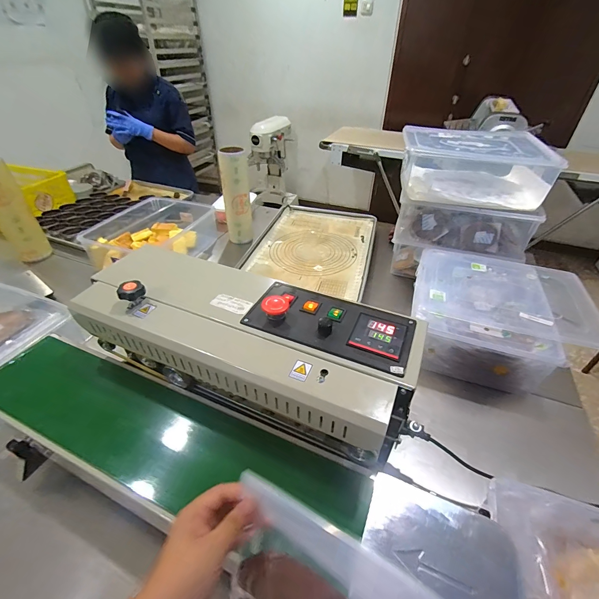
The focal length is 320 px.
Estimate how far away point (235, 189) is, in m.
1.071
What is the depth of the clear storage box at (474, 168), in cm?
90.6
